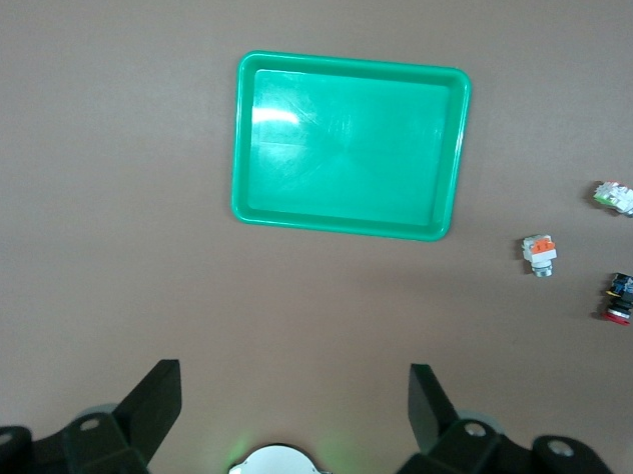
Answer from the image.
camera distance pixel x=224, y=440 minus pixel x=528, y=140 (m) = 0.133
pixel x=262, y=37 depth (from camera) (m) = 0.574
pixel x=83, y=198 depth from viewpoint (m) = 0.636
camera depth of pixel x=425, y=155 (m) = 0.597
depth of pixel x=339, y=237 (m) = 0.630
pixel x=238, y=230 z-depth (m) = 0.635
direct distance pixel x=224, y=440–pixel x=83, y=198 (m) = 0.499
pixel x=425, y=155 → pixel x=262, y=37 length (m) = 0.300
